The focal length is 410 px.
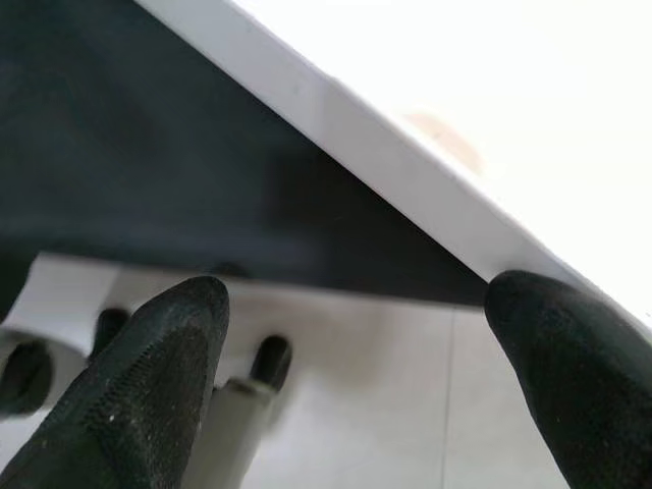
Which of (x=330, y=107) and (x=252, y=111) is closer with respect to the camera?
(x=330, y=107)

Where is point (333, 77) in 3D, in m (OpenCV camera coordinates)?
(0.001, -0.032, 0.082)

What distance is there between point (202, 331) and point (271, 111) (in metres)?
0.075

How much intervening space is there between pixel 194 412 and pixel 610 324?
0.075 m

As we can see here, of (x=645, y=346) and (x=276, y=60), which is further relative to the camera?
(x=276, y=60)

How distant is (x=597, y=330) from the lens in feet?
0.220

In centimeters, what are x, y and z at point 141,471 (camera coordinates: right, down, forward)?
(-2.8, 3.5, 6.1)

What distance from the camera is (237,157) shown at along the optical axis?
12.7cm

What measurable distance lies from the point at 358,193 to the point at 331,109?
36 mm

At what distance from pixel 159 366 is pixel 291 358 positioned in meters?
0.612

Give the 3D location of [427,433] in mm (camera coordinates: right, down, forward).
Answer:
(160, 308, 647)

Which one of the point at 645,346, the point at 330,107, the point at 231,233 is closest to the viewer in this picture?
the point at 645,346

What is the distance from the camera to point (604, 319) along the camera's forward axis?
6.9 cm

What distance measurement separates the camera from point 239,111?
0.126 meters

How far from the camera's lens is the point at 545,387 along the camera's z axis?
0.244ft

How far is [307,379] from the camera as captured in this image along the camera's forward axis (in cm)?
64.9

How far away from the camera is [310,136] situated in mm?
107

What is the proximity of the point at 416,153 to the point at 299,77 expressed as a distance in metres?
0.031

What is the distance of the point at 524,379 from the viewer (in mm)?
81

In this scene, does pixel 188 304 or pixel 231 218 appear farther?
pixel 231 218

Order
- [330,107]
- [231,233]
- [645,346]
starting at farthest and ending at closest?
[231,233] > [330,107] > [645,346]

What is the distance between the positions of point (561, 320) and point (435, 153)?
0.124ft

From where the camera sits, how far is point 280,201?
123 millimetres
